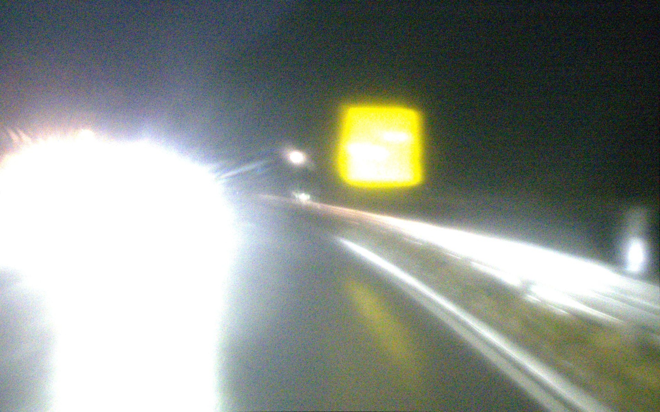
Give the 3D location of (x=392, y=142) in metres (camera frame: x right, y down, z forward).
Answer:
(2.47, -2.25, 44.94)

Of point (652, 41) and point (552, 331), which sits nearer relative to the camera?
point (552, 331)

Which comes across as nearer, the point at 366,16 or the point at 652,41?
the point at 652,41

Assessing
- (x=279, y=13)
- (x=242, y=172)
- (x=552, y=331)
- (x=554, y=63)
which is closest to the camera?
(x=552, y=331)

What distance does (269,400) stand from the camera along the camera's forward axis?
27.9ft

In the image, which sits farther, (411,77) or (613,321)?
(411,77)

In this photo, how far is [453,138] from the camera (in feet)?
147

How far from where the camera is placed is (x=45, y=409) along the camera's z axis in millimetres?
7838

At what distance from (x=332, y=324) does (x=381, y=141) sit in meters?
7.15

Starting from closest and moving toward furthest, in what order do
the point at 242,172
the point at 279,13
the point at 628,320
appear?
1. the point at 628,320
2. the point at 279,13
3. the point at 242,172

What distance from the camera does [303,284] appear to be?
45.1 m

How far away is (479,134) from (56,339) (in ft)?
111

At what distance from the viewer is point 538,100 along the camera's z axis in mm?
29784

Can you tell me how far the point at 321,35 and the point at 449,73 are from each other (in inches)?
198

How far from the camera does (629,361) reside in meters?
8.70

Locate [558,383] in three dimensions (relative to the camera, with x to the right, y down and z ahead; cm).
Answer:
(175, 137, 894)

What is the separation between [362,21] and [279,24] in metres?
3.13

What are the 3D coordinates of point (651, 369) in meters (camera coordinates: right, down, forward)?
(2.33, 1.20, 8.47)

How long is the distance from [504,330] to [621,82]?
16686mm

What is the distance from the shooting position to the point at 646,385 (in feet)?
26.1

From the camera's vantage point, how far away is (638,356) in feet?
28.5

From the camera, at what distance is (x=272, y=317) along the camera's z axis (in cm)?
4466

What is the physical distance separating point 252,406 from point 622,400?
2.52 metres
